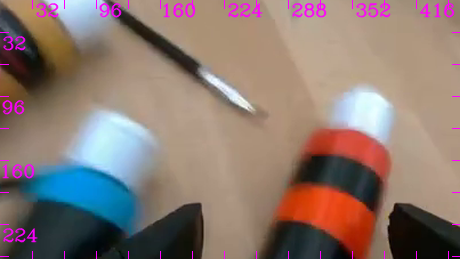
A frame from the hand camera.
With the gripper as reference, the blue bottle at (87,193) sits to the left.
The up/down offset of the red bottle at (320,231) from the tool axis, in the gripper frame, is 0.006 metres down.
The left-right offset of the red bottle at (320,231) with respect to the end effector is 0.008 metres right.
